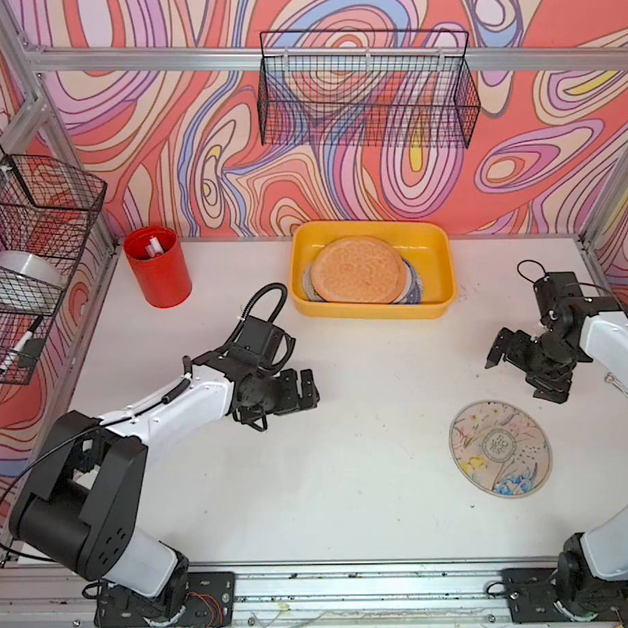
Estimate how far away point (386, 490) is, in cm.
85.0
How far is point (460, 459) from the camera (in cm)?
88.4
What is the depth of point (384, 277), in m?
1.110
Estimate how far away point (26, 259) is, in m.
0.732
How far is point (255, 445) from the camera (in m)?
0.912
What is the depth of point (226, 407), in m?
0.634
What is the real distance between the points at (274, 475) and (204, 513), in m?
0.128
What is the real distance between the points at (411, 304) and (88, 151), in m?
0.766
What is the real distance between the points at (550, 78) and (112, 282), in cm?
102.0
